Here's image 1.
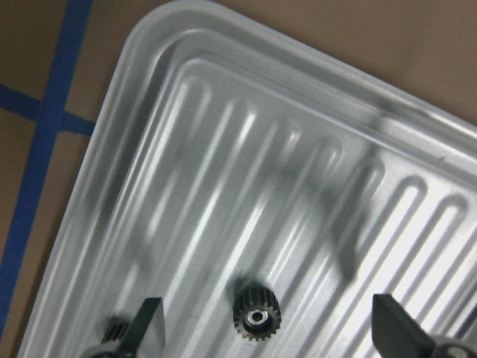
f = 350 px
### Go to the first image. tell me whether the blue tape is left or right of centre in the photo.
left

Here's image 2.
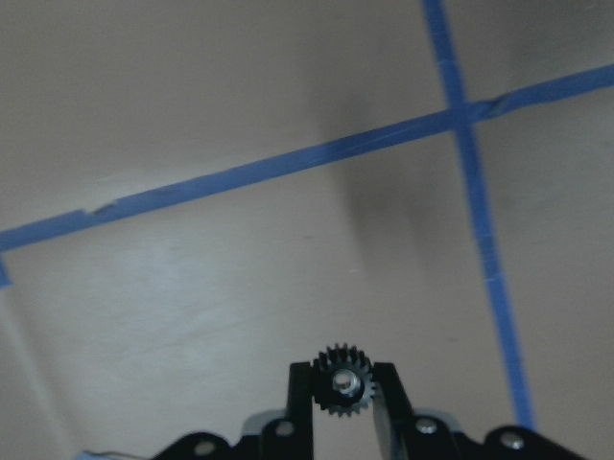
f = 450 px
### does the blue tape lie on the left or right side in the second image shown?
right

